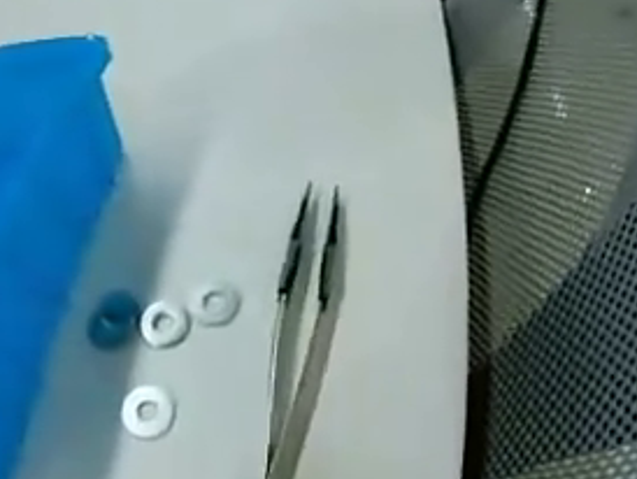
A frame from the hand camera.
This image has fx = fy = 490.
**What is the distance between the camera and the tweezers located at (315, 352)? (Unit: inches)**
about 5.7 in

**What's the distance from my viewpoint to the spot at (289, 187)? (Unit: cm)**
about 18.2 cm

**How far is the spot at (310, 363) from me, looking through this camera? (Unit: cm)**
about 14.3 cm

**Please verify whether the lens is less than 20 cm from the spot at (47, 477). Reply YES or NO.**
YES

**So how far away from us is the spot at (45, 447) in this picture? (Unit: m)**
about 0.123 m

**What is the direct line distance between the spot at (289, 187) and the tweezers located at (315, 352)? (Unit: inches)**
about 2.6 in

